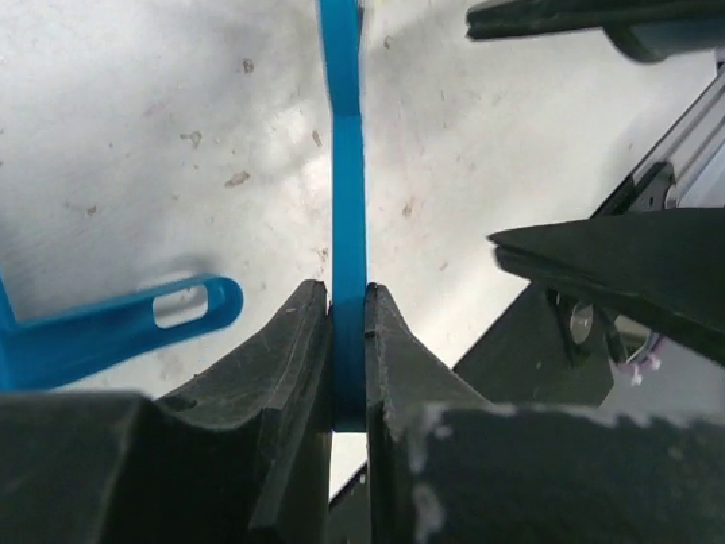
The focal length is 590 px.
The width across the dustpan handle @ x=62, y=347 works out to 0.02 m.
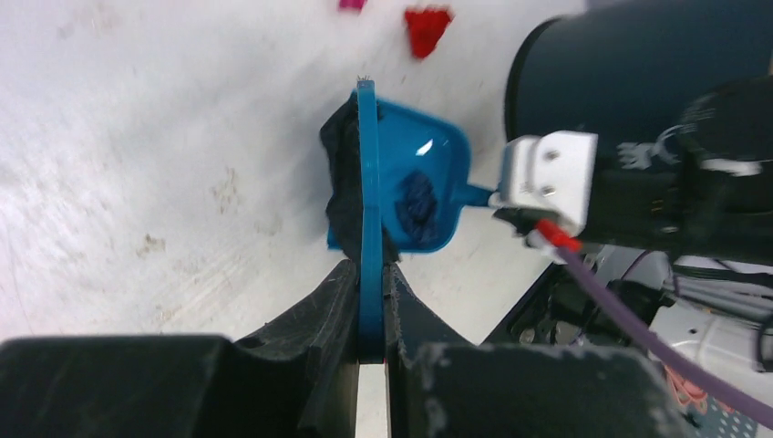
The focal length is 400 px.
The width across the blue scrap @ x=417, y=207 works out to 0.04 m.
